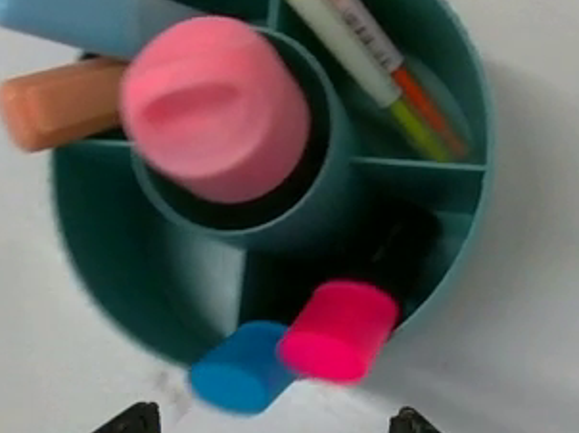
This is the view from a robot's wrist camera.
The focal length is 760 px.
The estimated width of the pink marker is 4.9 centimeters.
